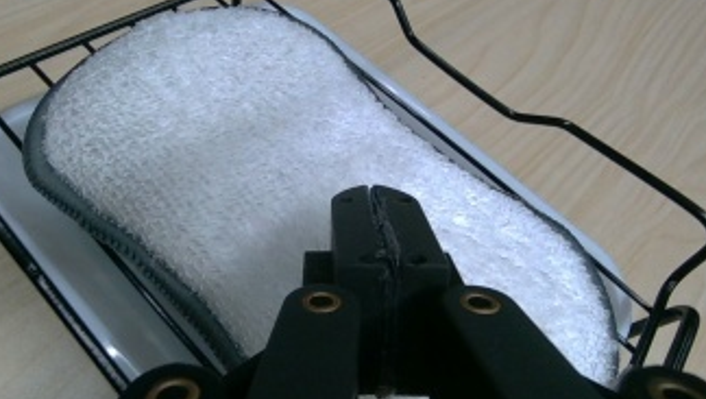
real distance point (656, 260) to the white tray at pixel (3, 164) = 24.7 cm
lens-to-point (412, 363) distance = 7.6 cm
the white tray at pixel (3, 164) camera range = 13.4 cm
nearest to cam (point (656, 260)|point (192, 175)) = point (192, 175)
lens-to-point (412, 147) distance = 12.9 cm
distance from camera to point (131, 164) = 11.0 cm
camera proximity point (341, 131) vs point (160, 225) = point (160, 225)
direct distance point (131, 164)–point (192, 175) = 1.5 cm
